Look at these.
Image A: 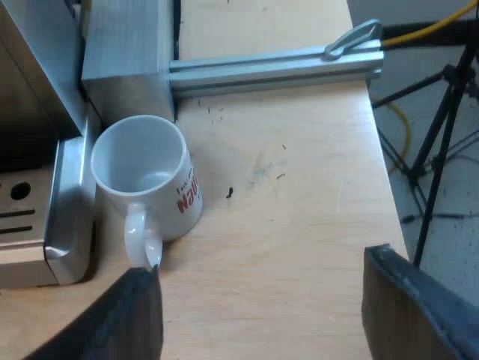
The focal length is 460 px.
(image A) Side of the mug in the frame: left.
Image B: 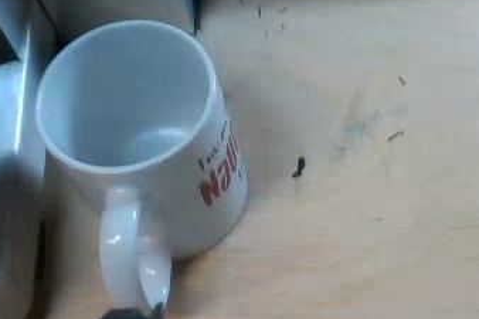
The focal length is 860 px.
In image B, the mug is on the left.
